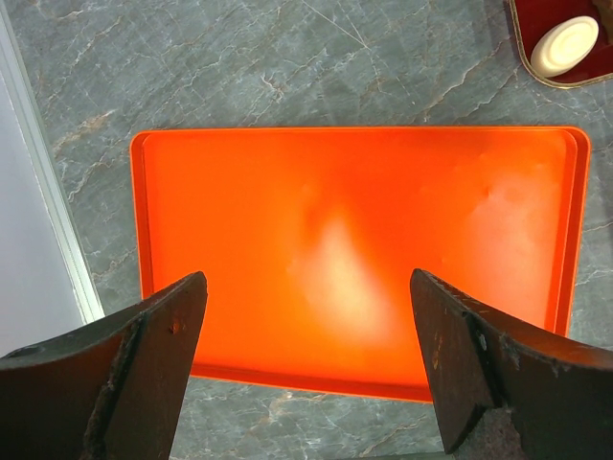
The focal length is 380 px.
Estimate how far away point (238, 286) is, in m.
0.307
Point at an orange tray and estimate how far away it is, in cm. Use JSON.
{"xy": [307, 225], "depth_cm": 28.8}
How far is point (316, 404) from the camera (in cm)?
31.4
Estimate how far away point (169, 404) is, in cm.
10.9
